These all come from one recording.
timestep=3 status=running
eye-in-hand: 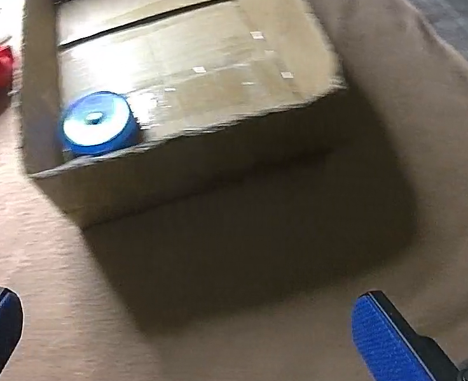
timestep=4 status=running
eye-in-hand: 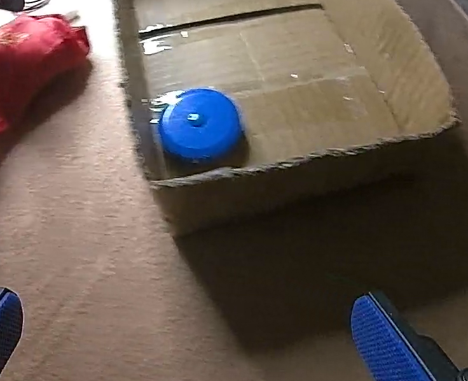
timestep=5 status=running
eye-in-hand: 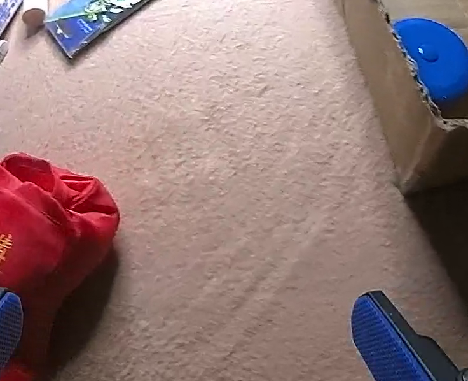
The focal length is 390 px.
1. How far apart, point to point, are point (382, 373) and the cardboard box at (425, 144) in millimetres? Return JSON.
{"answer_mm": 77}
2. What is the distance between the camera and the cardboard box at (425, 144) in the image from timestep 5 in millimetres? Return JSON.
{"answer_mm": 126}
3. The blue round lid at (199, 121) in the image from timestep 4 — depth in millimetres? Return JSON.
{"answer_mm": 227}
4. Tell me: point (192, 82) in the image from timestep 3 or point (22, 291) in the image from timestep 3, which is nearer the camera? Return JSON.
{"answer": "point (22, 291) in the image from timestep 3"}
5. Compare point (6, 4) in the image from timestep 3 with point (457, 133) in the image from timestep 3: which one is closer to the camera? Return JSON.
{"answer": "point (457, 133) in the image from timestep 3"}
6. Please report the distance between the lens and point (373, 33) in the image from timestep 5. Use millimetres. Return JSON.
{"answer_mm": 146}
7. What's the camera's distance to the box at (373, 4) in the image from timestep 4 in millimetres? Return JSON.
{"answer_mm": 236}
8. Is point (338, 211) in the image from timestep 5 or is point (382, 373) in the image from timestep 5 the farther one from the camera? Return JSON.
{"answer": "point (338, 211) in the image from timestep 5"}
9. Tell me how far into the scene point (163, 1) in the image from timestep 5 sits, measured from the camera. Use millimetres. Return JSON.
{"answer_mm": 240}
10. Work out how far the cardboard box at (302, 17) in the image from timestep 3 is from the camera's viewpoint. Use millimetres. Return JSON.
{"answer_mm": 211}
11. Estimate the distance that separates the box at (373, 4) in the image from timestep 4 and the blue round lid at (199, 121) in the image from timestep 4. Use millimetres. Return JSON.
{"answer_mm": 146}
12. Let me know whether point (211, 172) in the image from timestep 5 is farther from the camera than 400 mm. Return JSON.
{"answer": false}
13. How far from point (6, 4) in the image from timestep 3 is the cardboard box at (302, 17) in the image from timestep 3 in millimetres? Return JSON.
{"answer_mm": 331}
